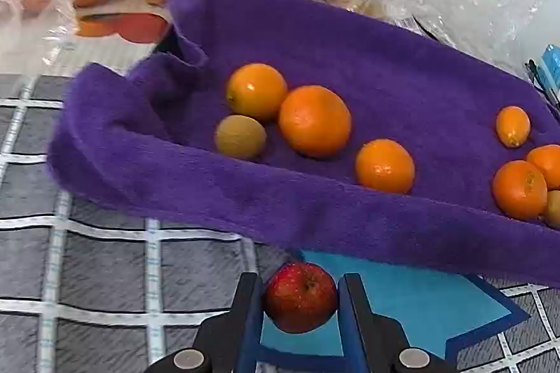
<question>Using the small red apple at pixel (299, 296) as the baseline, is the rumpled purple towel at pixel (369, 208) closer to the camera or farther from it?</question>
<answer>farther</answer>
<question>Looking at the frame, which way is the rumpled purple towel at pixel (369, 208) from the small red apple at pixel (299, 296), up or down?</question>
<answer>up</answer>
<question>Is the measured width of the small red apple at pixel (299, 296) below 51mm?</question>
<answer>yes</answer>
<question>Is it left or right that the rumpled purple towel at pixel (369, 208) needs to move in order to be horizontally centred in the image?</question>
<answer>left</answer>
